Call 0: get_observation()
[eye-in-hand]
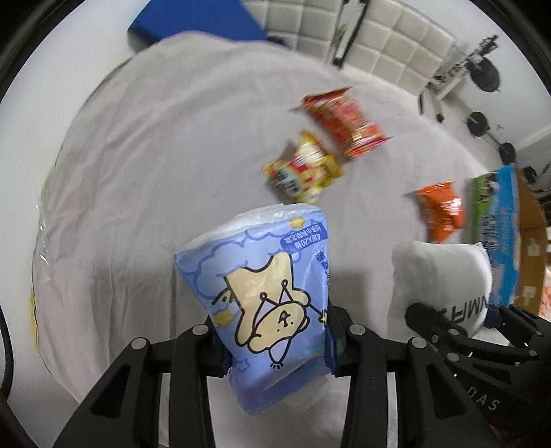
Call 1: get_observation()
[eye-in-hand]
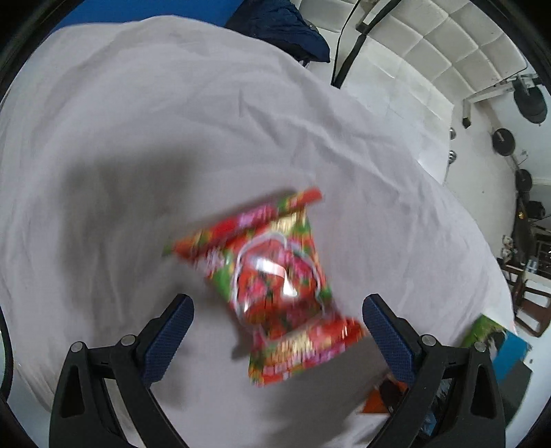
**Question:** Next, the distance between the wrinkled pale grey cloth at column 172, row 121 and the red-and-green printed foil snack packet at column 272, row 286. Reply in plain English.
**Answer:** The distance is about 4.5 in.

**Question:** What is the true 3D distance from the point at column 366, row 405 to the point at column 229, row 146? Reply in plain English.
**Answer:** Close to 10.9 in.

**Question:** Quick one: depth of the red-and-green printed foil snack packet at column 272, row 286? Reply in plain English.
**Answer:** It's about 4.3 in away.

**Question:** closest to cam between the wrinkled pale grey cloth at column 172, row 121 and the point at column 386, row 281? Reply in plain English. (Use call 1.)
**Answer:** The nearer one is the wrinkled pale grey cloth at column 172, row 121.

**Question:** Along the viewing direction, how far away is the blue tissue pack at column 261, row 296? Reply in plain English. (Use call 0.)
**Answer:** It's 3.1 in away.

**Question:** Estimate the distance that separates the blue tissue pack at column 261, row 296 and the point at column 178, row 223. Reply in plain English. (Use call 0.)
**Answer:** Looks like 6.9 in.

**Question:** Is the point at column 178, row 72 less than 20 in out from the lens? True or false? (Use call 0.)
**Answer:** True.

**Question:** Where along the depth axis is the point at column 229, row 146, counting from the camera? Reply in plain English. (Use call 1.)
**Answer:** It's roughly 4.4 in from the lens.

